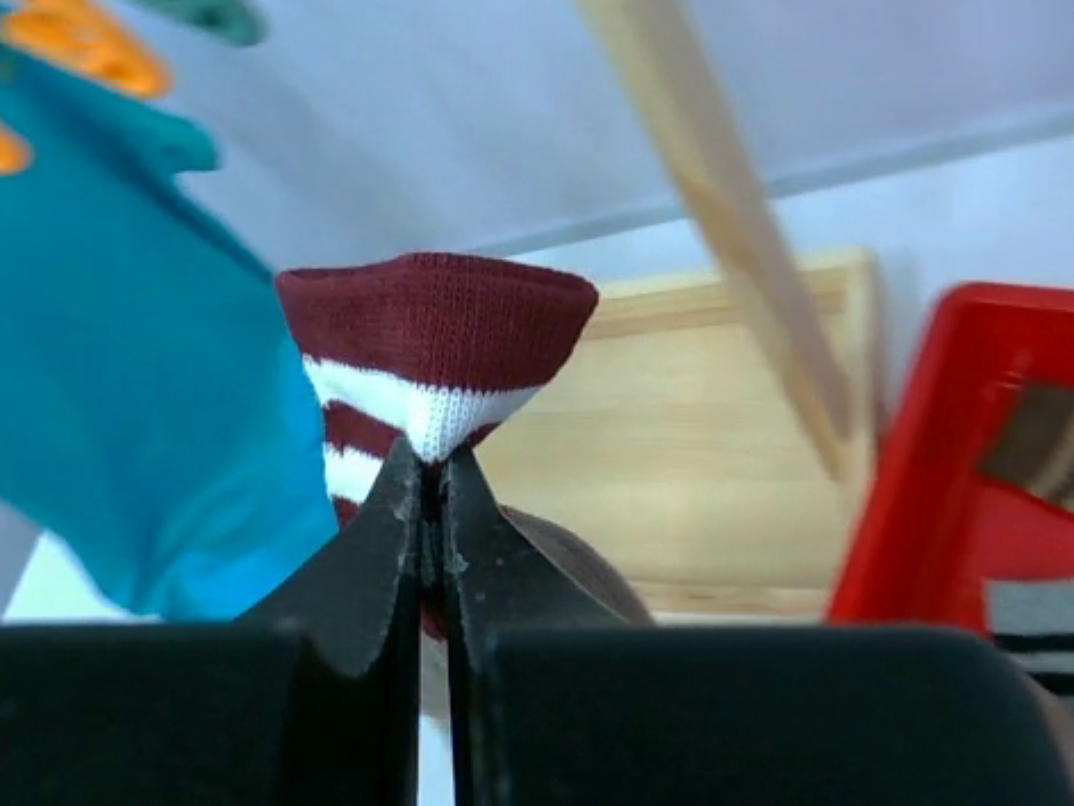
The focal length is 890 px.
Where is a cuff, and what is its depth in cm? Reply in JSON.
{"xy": [438, 324], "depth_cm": 13.2}
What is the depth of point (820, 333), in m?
0.451
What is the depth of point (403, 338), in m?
0.134
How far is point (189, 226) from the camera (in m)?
0.679
